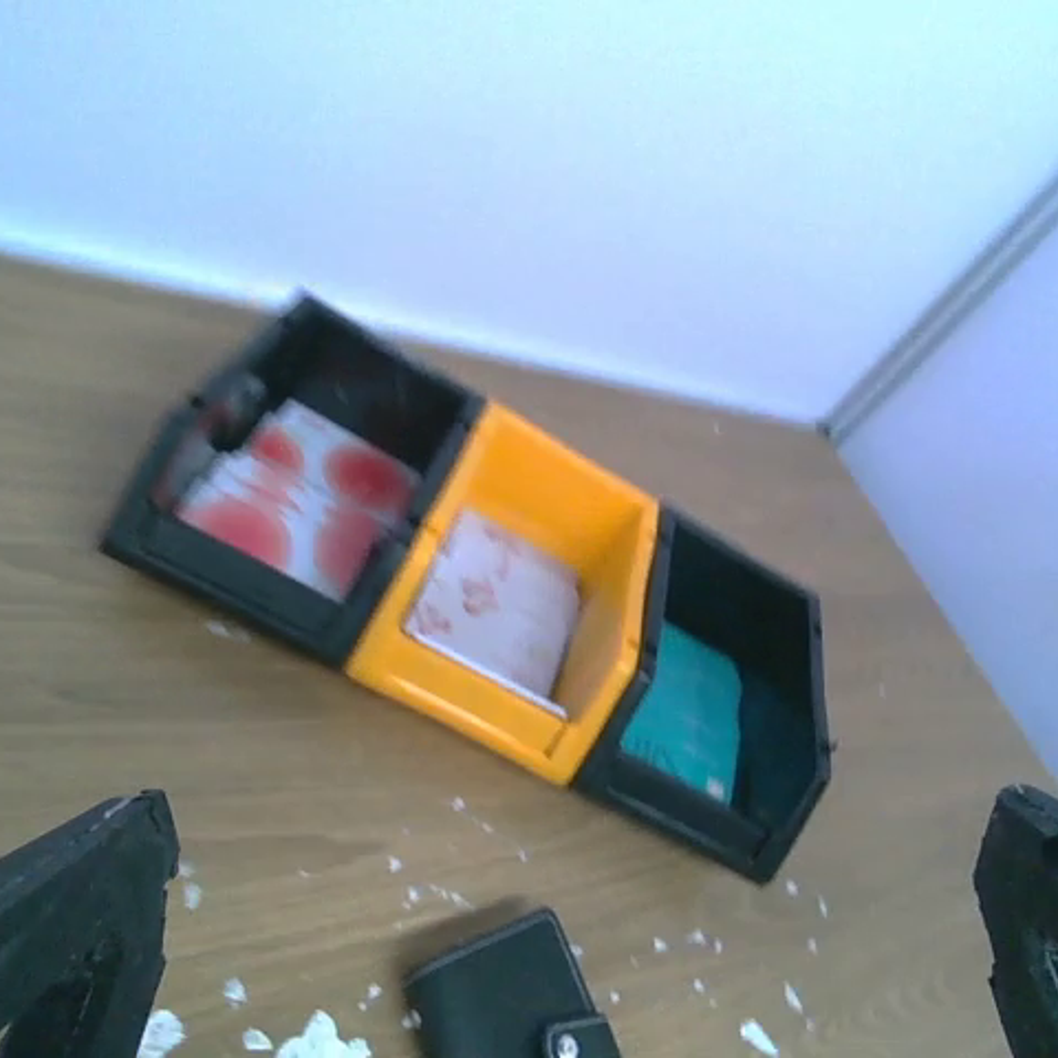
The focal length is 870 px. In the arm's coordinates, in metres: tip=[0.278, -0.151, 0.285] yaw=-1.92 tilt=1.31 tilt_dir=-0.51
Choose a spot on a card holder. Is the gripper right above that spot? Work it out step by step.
Card holder: pixel (508, 992)
Spot straight below the gripper: below the picture
Error right in the picture: about 0.116 m
Error up in the picture: about 0.081 m
Picture right, in the arm's axes = (cos(yaw), sin(yaw)) = (cos(-1.92), sin(-1.92)) = (-0.342, -0.940)
Picture up, in the arm's axes = (-sin(yaw), cos(yaw)) = (0.940, -0.342)
Move = error right * picture right + error up * picture up = 0.116 * (-0.342, -0.940) + 0.081 * (0.940, -0.342) = (0.036, -0.137) m
Goal = tip + move = (0.278, -0.151) + (0.036, -0.137) = (0.314, -0.288) m
Distance to move = sqrt(0.036^2 + (-0.137)^2) = 0.142 m
Lined up (within 0.02 m)? 0.142 >= 0.02, so no
